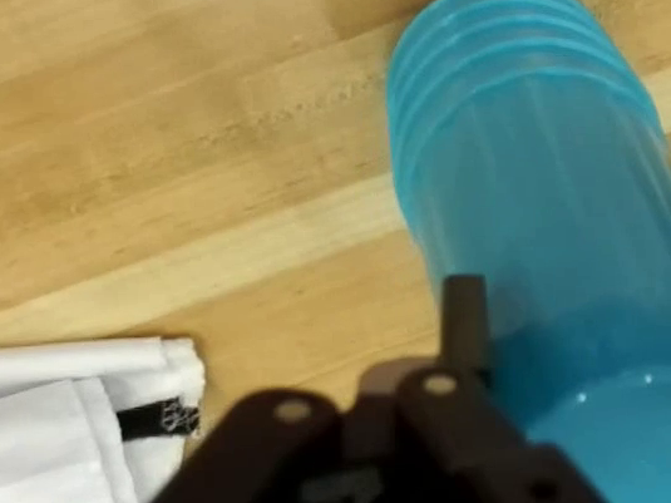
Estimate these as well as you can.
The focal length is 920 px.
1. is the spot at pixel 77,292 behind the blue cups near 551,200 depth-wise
Yes.
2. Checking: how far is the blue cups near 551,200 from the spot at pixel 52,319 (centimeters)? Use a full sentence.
The distance separating the blue cups near 551,200 and the spot at pixel 52,319 is roughly 23.2 centimeters.
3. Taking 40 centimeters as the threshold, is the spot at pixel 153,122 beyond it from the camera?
No.
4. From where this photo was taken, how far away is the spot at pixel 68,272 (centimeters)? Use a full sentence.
Seen from the camera, the spot at pixel 68,272 lies at a depth of 34.5 centimeters.
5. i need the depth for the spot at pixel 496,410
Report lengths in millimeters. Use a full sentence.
The distance from the camera to the spot at pixel 496,410 is 116 millimeters.
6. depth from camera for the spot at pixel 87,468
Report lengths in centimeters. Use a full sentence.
The camera is separated from the spot at pixel 87,468 by 37.1 centimeters.
